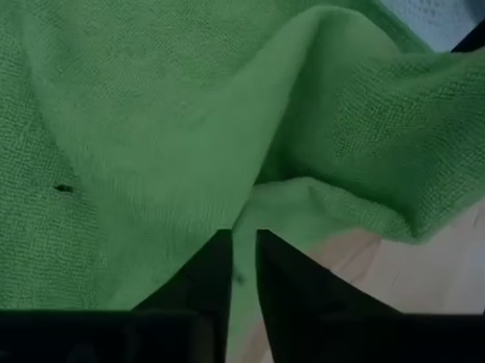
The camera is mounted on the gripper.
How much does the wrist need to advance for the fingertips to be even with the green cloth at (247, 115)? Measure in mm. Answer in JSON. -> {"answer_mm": 84}
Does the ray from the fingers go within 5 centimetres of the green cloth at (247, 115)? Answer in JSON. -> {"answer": true}
